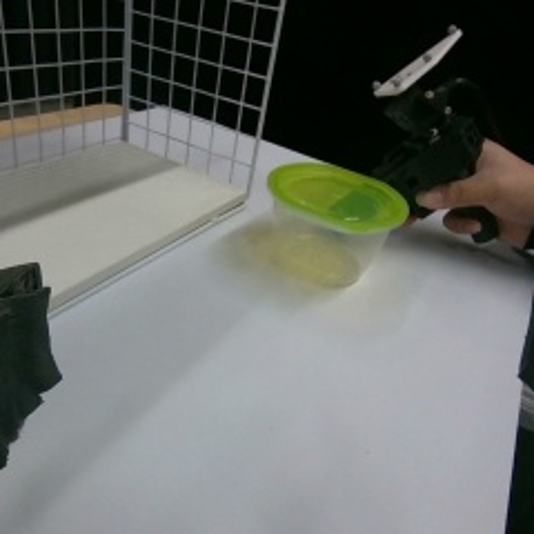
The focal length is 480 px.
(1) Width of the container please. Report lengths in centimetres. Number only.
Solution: 8.2
